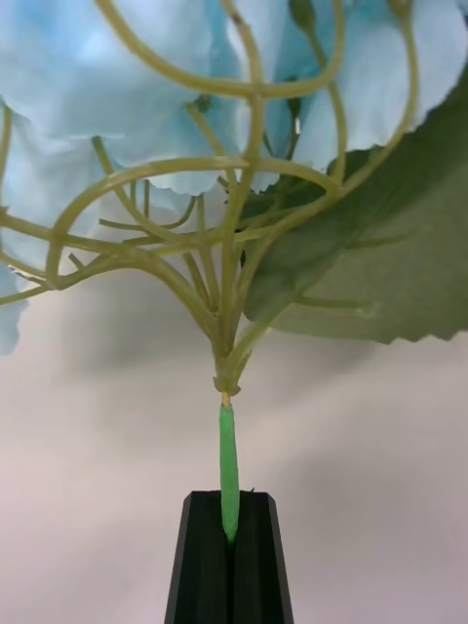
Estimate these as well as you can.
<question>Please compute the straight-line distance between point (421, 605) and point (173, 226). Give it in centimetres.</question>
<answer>20.7</answer>
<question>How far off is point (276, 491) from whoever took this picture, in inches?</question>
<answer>6.7</answer>
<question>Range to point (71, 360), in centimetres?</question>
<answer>16.5</answer>
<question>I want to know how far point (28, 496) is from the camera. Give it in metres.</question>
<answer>0.167</answer>
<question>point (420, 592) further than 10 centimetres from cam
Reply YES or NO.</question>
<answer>YES</answer>
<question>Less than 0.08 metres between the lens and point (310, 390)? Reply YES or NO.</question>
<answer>NO</answer>
